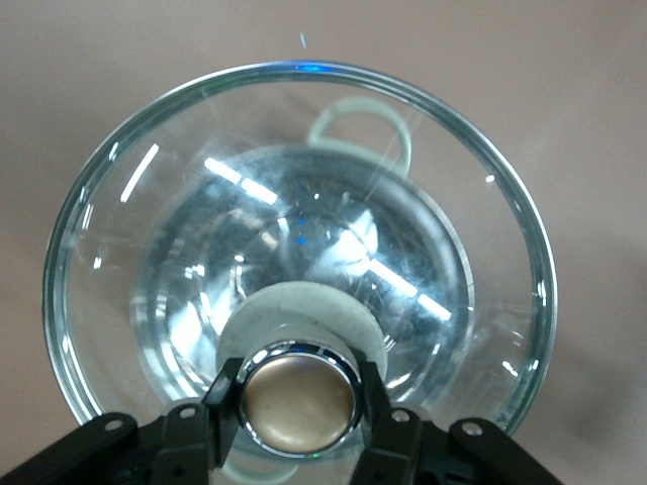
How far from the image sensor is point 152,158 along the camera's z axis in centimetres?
20.3

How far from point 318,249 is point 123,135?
0.119 metres

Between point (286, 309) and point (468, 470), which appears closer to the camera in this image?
point (468, 470)

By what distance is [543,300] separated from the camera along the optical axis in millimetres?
195

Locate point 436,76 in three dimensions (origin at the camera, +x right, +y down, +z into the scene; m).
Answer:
(0.104, -0.162, 0.370)

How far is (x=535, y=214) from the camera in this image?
18.5 centimetres

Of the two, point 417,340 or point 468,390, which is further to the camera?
point 468,390

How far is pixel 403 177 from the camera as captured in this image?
0.736 feet

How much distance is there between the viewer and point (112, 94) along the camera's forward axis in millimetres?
356

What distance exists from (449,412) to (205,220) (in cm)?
18.6

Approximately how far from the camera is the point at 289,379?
0.133m

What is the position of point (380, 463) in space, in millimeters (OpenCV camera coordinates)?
(12, 49, 88)

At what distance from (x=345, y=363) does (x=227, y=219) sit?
0.124 m

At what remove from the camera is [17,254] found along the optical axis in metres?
0.381

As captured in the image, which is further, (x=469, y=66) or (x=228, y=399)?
(x=469, y=66)

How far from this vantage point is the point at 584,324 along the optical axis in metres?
0.434

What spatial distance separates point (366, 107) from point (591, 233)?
0.899 ft
